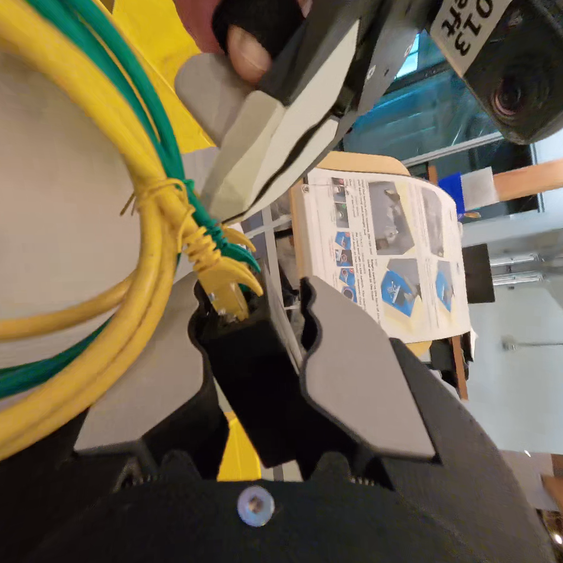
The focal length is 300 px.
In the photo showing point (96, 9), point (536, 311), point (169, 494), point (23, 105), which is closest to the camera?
point (169, 494)

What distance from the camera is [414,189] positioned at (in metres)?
0.561

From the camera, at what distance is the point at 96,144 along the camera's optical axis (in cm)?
33.1

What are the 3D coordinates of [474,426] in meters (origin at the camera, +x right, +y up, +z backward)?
(0.042, -0.033, -0.069)

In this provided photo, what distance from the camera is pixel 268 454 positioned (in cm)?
10.6

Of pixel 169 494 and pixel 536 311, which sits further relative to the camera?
pixel 536 311

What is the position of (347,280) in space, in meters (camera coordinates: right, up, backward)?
(0.097, -0.001, -0.473)

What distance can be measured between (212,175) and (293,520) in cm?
11.4

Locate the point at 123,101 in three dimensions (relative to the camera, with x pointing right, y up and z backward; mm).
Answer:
(-40, 45, -75)

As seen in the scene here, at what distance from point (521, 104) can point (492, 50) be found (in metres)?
0.027

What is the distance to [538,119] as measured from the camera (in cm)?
14.1

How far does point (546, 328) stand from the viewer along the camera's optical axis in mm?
3983

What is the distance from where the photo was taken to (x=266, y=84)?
11.2 centimetres

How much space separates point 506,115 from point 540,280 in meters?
4.888

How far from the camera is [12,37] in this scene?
0.059m

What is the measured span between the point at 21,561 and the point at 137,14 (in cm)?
56.8

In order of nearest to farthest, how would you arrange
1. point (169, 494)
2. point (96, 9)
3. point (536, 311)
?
point (169, 494) → point (96, 9) → point (536, 311)

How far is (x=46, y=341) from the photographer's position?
24.3cm

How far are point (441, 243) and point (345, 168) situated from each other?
0.237 metres

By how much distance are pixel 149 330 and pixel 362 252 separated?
17.73 inches

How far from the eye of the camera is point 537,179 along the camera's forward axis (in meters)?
2.430

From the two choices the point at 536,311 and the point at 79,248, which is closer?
the point at 79,248
